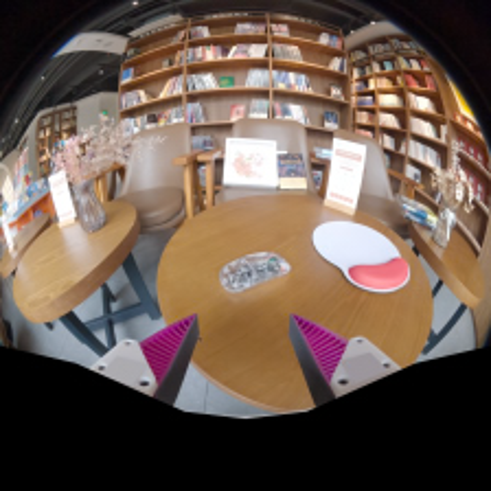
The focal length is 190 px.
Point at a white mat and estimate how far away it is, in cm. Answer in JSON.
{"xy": [358, 248], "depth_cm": 37.7}
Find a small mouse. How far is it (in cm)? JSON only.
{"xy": [253, 272], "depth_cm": 29.3}
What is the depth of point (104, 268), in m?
0.33
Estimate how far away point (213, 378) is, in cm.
17.2
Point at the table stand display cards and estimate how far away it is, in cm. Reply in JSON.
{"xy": [253, 161], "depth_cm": 100.1}
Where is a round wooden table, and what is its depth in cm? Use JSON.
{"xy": [264, 329], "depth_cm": 22.9}
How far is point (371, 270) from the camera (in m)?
0.29
